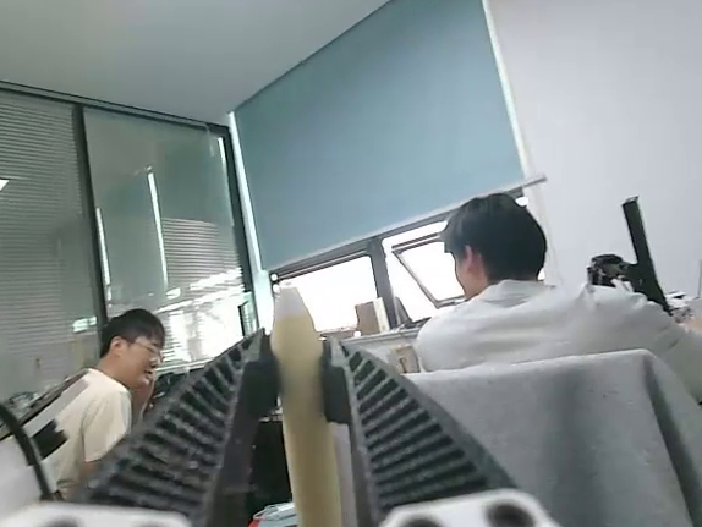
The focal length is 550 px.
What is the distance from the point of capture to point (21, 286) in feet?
8.17

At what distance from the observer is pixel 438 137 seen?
96.87 inches

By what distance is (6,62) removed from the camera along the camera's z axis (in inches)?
98.30

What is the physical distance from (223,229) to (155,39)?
1100 mm

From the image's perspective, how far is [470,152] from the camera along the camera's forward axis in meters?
2.37

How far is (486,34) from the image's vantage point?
2327 millimetres

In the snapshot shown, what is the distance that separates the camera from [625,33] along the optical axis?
2.00 m

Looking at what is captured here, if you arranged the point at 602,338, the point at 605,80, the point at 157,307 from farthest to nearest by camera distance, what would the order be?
the point at 157,307 → the point at 605,80 → the point at 602,338

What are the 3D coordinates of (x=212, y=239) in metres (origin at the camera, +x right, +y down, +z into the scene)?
(-0.805, -0.142, 3.193)

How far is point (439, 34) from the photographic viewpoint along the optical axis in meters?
2.45

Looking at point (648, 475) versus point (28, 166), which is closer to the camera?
point (648, 475)

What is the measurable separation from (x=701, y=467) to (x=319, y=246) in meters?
2.39

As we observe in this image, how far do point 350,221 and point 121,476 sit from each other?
8.768ft

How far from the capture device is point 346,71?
2.77 meters

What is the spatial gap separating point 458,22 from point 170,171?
174.7 cm

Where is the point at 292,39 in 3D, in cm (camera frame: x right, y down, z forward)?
(-29.0, -111.8, 274.6)

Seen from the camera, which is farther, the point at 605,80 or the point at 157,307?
the point at 157,307

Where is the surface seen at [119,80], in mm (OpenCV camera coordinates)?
(-1177, -932, 2777)

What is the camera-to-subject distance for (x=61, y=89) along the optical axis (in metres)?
2.76

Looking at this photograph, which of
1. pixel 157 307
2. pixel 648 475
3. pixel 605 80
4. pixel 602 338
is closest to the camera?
pixel 648 475

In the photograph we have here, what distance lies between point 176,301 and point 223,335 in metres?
0.32

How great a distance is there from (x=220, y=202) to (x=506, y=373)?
9.415 ft
